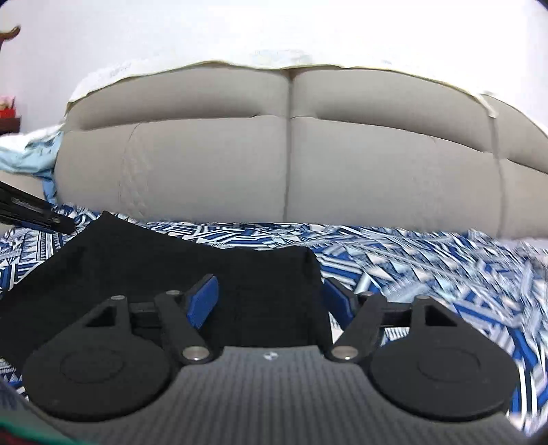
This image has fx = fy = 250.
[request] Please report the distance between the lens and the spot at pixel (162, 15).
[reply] About 57.4 centimetres from the camera.
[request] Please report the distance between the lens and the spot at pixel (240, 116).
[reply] About 56.0 centimetres from the camera.
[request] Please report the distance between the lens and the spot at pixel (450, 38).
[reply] About 52.5 centimetres from the camera.
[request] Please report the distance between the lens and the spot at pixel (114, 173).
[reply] About 51.9 centimetres from the camera.
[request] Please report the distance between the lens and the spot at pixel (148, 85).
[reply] About 53.3 centimetres from the camera.
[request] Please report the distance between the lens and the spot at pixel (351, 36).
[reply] About 54.8 centimetres from the camera.
